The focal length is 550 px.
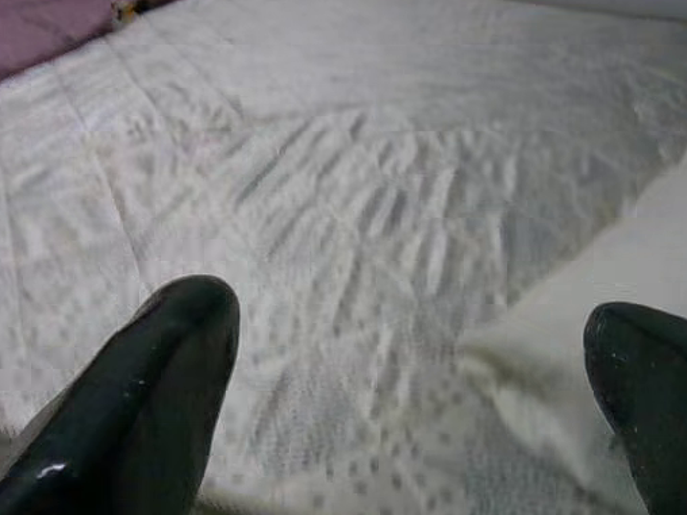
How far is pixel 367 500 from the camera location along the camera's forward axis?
1.086 ft

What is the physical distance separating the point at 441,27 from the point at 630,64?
1.198ft

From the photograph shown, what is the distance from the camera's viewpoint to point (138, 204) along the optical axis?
22.92 inches

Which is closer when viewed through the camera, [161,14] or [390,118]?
[390,118]

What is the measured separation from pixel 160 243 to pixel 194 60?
488mm

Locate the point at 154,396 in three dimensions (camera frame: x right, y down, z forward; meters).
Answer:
(-0.023, 0.017, 0.067)

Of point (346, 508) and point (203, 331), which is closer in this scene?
point (203, 331)

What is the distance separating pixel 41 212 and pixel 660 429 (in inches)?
23.76

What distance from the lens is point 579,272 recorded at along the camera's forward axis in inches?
14.02

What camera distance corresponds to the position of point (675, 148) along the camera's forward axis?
2.405 ft

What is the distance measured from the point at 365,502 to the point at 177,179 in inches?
16.65

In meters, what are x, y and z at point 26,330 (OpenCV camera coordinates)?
(-0.246, 0.057, 0.442)

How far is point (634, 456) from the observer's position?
8.4cm

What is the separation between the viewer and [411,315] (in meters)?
0.459

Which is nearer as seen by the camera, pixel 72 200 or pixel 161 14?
pixel 72 200

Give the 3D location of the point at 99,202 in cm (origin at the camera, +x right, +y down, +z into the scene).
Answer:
(-24.9, -5.6, 58.3)

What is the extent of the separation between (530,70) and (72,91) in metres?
0.718

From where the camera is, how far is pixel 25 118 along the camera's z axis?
0.731 metres

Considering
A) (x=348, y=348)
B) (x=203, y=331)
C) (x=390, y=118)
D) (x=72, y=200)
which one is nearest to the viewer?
(x=203, y=331)

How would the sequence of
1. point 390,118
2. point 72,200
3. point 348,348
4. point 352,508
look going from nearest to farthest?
point 352,508, point 348,348, point 72,200, point 390,118

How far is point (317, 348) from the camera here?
1.405 feet

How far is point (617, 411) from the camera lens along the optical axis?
8.9 cm

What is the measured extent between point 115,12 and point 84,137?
45.1 centimetres
